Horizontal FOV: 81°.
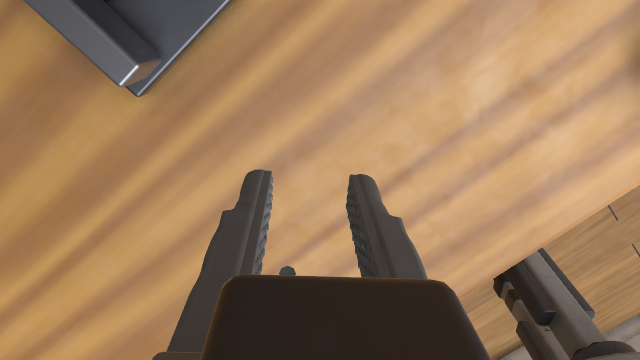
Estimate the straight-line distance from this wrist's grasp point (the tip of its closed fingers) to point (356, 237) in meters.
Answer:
0.04

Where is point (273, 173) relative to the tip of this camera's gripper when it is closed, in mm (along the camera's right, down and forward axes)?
(-34, -9, 140)

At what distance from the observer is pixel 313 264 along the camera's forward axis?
0.35 meters

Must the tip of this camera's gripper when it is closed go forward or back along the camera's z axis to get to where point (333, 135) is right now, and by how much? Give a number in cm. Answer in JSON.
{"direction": "forward", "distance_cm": 12.9}

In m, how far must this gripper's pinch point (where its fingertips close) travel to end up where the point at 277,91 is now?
0.14

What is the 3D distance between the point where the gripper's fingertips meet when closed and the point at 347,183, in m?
0.15

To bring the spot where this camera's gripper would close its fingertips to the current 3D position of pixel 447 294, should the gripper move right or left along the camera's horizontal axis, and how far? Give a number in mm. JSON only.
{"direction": "right", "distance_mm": 21}

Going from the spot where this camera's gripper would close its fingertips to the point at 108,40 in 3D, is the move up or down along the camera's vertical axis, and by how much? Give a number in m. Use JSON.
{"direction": "up", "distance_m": 0.082}

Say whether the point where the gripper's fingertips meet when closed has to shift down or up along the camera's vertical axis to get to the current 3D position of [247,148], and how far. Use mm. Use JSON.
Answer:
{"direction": "up", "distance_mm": 29}

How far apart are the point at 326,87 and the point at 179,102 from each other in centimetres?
11.1

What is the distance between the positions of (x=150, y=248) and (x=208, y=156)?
0.346 feet

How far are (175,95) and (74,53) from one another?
0.07 metres

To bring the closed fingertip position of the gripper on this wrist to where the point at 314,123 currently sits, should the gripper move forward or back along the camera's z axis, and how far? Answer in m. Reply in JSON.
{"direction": "forward", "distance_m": 0.124}

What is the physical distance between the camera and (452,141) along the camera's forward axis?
0.996 feet

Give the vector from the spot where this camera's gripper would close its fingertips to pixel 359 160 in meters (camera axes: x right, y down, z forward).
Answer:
(0.037, -0.020, 0.138)

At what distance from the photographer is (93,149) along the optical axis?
294mm

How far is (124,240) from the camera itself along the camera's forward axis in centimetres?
32.8

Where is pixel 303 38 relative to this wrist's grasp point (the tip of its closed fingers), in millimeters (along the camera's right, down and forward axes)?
(-7, -105, 99)

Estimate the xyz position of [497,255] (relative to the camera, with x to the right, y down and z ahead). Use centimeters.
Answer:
(16.7, 7.1, 35.2)

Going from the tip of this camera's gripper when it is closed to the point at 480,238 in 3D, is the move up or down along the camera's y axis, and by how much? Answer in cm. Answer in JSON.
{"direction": "down", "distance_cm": 4.9}
